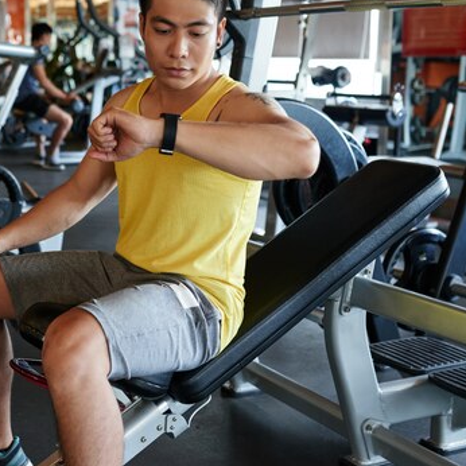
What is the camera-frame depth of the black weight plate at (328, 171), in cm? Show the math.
Opposite edges: (287, 98), (287, 226)
Actual size parallel to the image plane ≈ 31.4 cm
Size in the image = 226 - 98 = 128 px
Focal length ≈ 900 px
Distance from the camera = focal length · actual size / size in the image = 900 · 31.4 / 128 = 220.8 cm
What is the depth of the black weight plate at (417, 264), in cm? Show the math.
Opposite edges: (424, 227), (408, 289)
Actual size parallel to the image plane ≈ 18.6 cm
Size in the image = √((424 - 408)² + (289 - 227)²) = 64 px
Distance from the camera = focal length · actual size / size in the image = 900 · 18.6 / 64 = 261.6 cm
